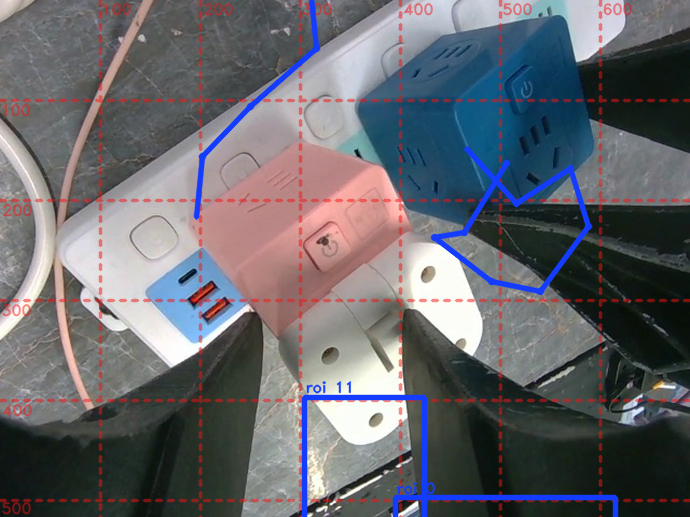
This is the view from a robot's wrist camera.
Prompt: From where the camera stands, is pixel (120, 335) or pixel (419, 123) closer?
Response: Pixel (419, 123).

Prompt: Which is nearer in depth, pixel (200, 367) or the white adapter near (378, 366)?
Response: Pixel (200, 367).

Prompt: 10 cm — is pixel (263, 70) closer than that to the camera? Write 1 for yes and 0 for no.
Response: 0

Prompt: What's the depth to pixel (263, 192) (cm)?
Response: 16.5 cm.

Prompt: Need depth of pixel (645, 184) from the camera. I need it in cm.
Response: 38.1 cm.

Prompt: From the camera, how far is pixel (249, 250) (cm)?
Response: 13.8 cm.

